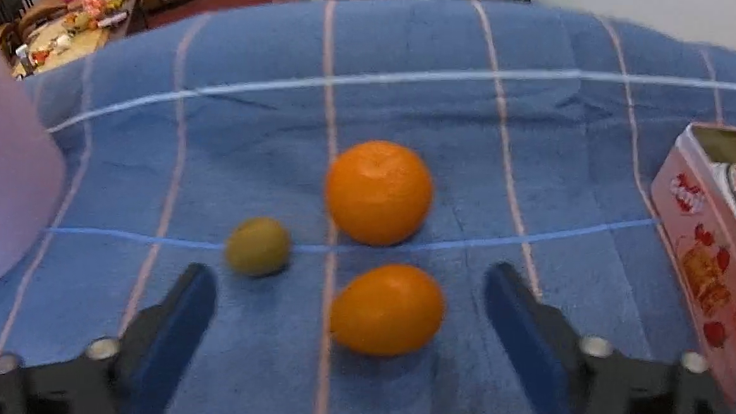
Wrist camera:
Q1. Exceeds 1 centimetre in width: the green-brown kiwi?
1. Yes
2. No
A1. 1. Yes

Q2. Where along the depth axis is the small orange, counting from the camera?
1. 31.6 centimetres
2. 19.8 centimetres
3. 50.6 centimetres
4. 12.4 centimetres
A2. 4. 12.4 centimetres

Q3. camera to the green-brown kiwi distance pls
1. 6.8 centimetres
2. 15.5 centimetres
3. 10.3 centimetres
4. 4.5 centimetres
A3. 2. 15.5 centimetres

